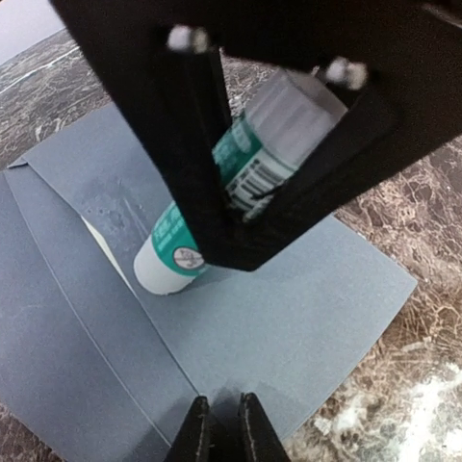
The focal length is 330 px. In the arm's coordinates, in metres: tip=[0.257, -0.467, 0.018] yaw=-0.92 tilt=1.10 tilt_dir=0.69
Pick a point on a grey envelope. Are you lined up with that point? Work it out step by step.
Grey envelope: pixel (98, 361)
Going straight down, the gripper lands at: (227, 409)
Gap right in the picture ≈ -0.046 m
Gap up in the picture ≈ 0.017 m
Picture right, in the arm's axes = (cos(yaw), sin(yaw)) = (cos(-0.92), sin(-0.92)) = (0.606, -0.796)
Picture up, in the arm's axes = (-sin(yaw), cos(yaw)) = (0.796, 0.606)
Move = gap right * picture right + gap up * picture up = -0.046 * (0.606, -0.796) + 0.017 * (0.796, 0.606) = (-0.014, 0.047) m
New position = tip + move = (0.257, -0.467) + (-0.014, 0.047) = (0.243, -0.420) m
Distance to move = sqrt((-0.014)^2 + 0.047^2) = 0.049 m
Lined up (within 0.02 m)? 0.049 >= 0.02, so no
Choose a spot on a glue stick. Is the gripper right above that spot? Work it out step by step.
Glue stick: pixel (294, 111)
Going straight down, the gripper lands at: (227, 409)
Gap right in the picture ≈ 0.020 m
Gap up in the picture ≈ 0.038 m
Picture right, in the arm's axes = (cos(yaw), sin(yaw)) = (cos(-0.92), sin(-0.92)) = (0.606, -0.796)
Picture up, in the arm's axes = (-sin(yaw), cos(yaw)) = (0.796, 0.606)
Move = gap right * picture right + gap up * picture up = 0.020 * (0.606, -0.796) + 0.038 * (0.796, 0.606) = (0.042, 0.007) m
New position = tip + move = (0.257, -0.467) + (0.042, 0.007) = (0.299, -0.460) m
Distance to move = sqrt(0.042^2 + 0.007^2) = 0.043 m
Lined up (within 0.02 m)? 0.043 >= 0.02, so no
